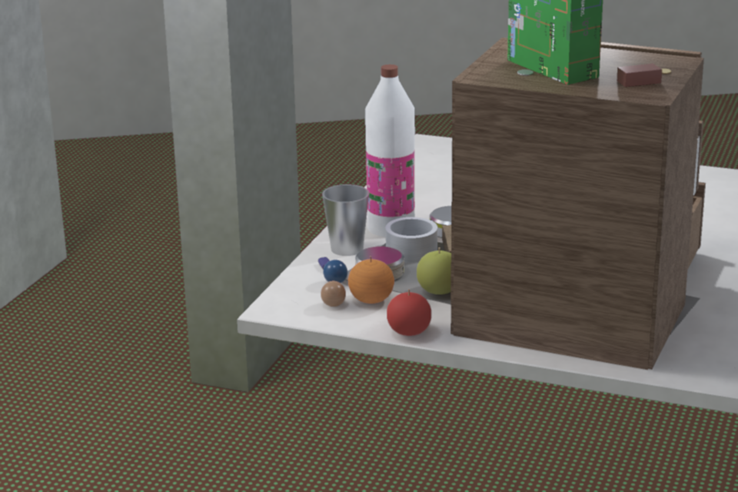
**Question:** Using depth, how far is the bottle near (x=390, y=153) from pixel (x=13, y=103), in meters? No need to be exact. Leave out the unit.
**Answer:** 2.0

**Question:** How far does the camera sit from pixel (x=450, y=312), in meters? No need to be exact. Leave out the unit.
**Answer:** 2.4

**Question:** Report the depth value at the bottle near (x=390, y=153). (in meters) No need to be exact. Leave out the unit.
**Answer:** 2.7

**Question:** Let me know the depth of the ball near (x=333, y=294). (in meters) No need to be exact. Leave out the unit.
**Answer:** 2.5

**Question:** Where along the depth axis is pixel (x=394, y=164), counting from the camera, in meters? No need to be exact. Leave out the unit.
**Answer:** 2.7

